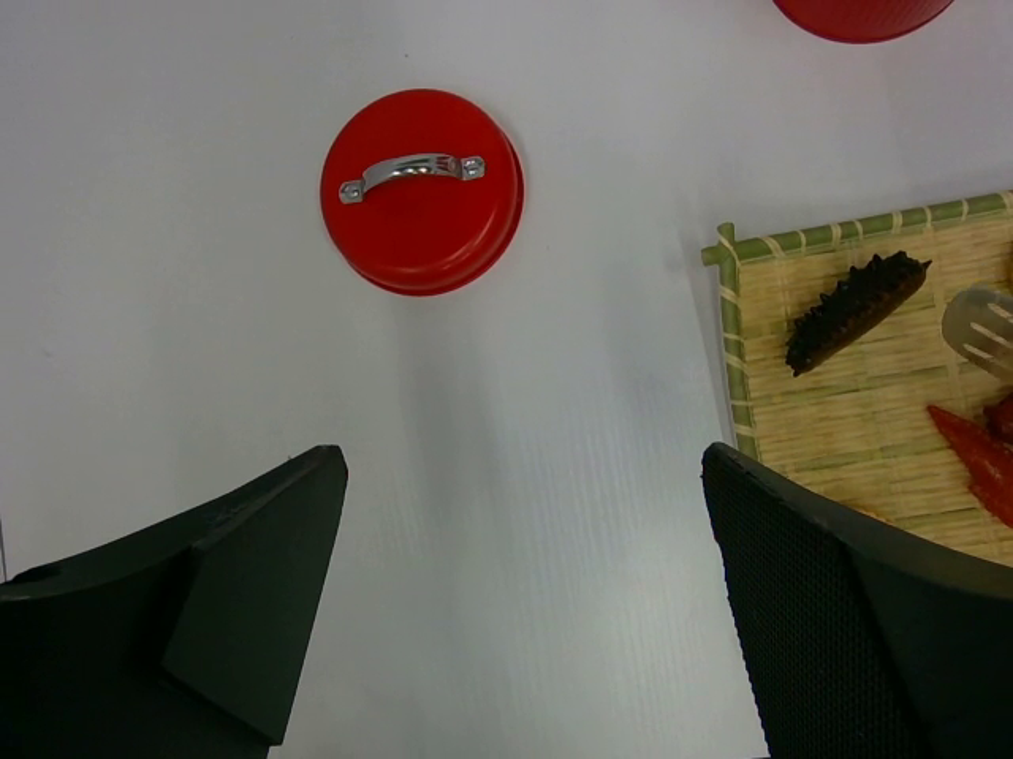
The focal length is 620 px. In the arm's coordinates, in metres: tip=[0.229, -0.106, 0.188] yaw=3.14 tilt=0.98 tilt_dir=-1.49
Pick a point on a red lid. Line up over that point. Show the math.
Red lid: pixel (423, 181)
Where the gripper would land: (563, 450)
Gap right in the picture ≈ -0.068 m
Gap up in the picture ≈ 0.137 m
Picture right, in the arm's axes = (cos(yaw), sin(yaw)) = (cos(3.14), sin(3.14)) = (-1.000, 0.002)
Picture up, in the arm's axes = (-sin(yaw), cos(yaw)) = (-0.002, -1.000)
Move = gap right · picture right + gap up · picture up = -0.068 · (-1.000, 0.002) + 0.137 · (-0.002, -1.000) = (0.068, -0.137) m
Target = tip + move = (0.229, -0.106) + (0.068, -0.137) = (0.297, -0.243) m
Length of the move = √(0.068² + (-0.137)²) = 0.153 m
Lined up before moving (within 0.02 m)? 0.153 ≥ 0.02, so no
